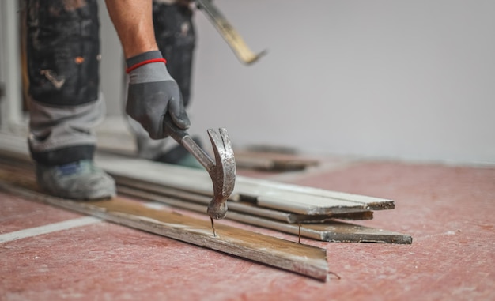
Prompt: Quick check: width of the work glove seen at (153, 94)?
[a] 10 cm [b] 25 cm [c] 15 cm
Response: a

Prompt: What depth does the camera see the claw hammer at?
[a] 72 cm [b] 131 cm [c] 40 cm
Response: b

